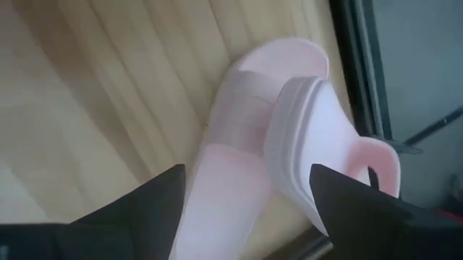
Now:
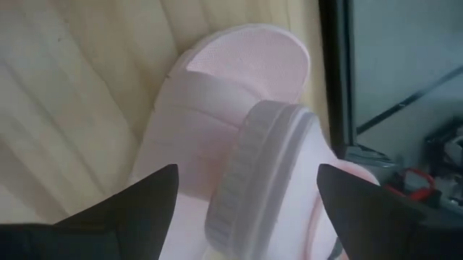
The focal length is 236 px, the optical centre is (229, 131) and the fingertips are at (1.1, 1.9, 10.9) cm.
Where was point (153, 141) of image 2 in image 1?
[216, 124]
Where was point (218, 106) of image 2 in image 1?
[264, 93]
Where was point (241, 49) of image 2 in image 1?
[275, 55]
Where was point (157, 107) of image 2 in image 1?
[217, 100]
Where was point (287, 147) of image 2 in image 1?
[308, 102]
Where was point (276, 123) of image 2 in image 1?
[301, 89]
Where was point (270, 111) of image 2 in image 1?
[297, 83]
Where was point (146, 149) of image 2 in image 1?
[210, 130]
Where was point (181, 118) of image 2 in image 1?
[237, 104]
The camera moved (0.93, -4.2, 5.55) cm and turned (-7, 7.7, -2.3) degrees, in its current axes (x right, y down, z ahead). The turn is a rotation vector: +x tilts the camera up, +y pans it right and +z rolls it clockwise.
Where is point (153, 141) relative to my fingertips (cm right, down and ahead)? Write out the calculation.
In image 1: (216, 124)
Lens distortion: small
Corrected for the turn = (216, 124) rotated by (7, -7.7, 2.3) degrees = (184, 93)
Shift in y = 93 - 141 = -48 px
Pixels from centre = 93 - 131 = -38 px
Depth = (focal length × move down - pixels from centre × move ahead) / shift = (236 × (-4.2) - (-38) × 5.55) / (-48) = (-991.2 - (-210.9)) / (-48) = -780.3 / (-48) = 16.3 cm
Right of the camera = (x - centre x) × depth / focal length = (153 - 229) × 16.3 / 236 = -5.2 cm
Down from the camera = (y - centre y) × depth / focal length = (141 - 131) × 16.3 / 236 = 0.7 cm
From the fingertips = (right, down, depth) - fingertips = (-5.2, 0.7, 16.3) - (1.1, 1.9, 10.9) = (-6.3, -1.2, 5.4) cm
Would the fingertips close on that exact spot? no
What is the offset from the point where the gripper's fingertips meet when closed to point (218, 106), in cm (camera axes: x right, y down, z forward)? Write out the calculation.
In image 1: (264, 93)
Lens distortion: small
Corrected for the turn = (264, 93) rotated by (7, -7.7, 2.3) degrees = (235, 64)
Shift in y = 64 - 106 = -42 px
Pixels from centre = 64 - 131 = -67 px
Depth = (focal length × move down - pixels from centre × move ahead) / shift = (236 × (-4.2) - (-67) × 5.55) / (-42) = (-991.2 - (-371.85)) / (-42) = -619.35 / (-42) = 14.7 cm
Right of the camera = (x - centre x) × depth / focal length = (218 - 229) × 14.7 / 236 = -0.7 cm
Down from the camera = (y - centre y) × depth / focal length = (106 - 131) × 14.7 / 236 = -1.6 cm
From the fingertips = (right, down, depth) - fingertips = (-0.7, -1.6, 14.7) - (1.1, 1.9, 10.9) = (-1.8, -3.5, 3.8) cm
Would the fingertips close on that exact spot? no
